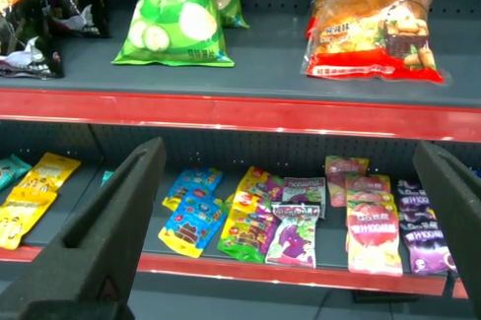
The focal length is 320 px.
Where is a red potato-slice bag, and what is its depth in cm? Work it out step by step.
Pixel: (370, 39)
Edge pixels: (311, 32), (429, 32)
Span in the image = 429 - 311 = 118 px
Actual span ≈ 14.8 cm
Distance = focal length * actual span / span in the image = 320 * 14.8 / 118 = 40.1 cm
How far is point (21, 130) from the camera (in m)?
0.863
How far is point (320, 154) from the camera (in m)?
0.841
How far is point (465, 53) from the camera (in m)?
0.487
